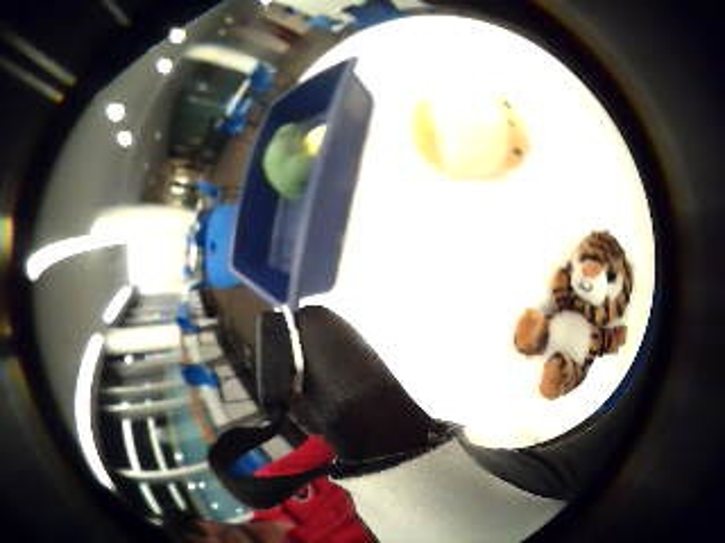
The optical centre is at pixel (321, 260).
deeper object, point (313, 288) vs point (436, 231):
point (313, 288)
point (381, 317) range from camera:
228 millimeters
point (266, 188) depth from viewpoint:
363 millimeters
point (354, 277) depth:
256 millimeters
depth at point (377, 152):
238 millimeters
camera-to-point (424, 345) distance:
190 millimeters
